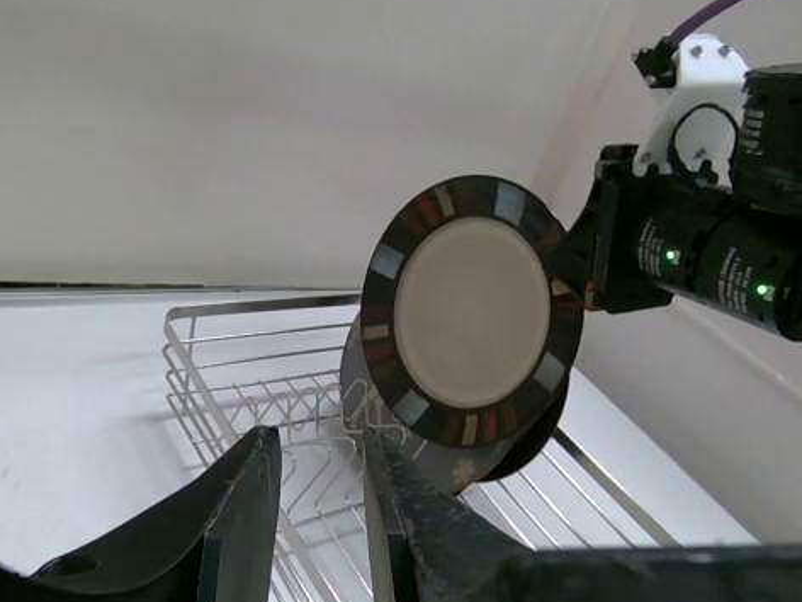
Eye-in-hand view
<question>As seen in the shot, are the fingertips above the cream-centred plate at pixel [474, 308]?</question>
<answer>no</answer>
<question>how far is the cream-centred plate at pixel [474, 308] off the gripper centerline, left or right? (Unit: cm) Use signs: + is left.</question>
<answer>-11.3</answer>
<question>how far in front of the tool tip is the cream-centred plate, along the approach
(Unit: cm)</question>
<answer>29.7</answer>
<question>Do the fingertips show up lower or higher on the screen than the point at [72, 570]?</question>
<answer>higher</answer>
